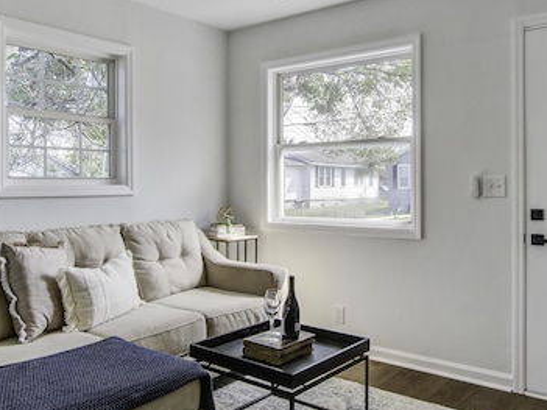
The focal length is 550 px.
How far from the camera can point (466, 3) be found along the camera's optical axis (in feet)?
10.7

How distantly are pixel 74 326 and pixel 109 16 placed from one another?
6.77 feet

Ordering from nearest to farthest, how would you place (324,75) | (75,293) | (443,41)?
(75,293), (443,41), (324,75)

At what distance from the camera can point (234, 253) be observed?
4.47m

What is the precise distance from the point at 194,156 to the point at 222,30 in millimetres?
1101

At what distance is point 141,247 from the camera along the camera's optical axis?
3.57 m

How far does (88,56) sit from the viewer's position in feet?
12.1

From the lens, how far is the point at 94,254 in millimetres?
3302

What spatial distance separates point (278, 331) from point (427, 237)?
1.31 m

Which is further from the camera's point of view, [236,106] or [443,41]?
[236,106]

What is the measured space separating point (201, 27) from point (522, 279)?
297 cm

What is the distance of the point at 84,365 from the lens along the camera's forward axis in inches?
86.8

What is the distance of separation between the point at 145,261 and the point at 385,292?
1589mm

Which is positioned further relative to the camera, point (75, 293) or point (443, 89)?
point (443, 89)

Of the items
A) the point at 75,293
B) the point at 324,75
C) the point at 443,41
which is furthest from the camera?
the point at 324,75

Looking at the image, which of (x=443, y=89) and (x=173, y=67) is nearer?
(x=443, y=89)

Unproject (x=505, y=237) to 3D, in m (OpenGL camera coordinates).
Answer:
(1.35, -0.19, -3.17)

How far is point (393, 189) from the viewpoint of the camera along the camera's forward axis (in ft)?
12.3

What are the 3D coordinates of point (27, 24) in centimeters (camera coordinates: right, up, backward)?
(-144, 106, -324)

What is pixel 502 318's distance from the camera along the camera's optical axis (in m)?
3.21

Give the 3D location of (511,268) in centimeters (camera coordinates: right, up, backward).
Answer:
(138, -37, -315)

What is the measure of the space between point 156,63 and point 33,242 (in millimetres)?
1605

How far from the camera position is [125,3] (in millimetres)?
3780
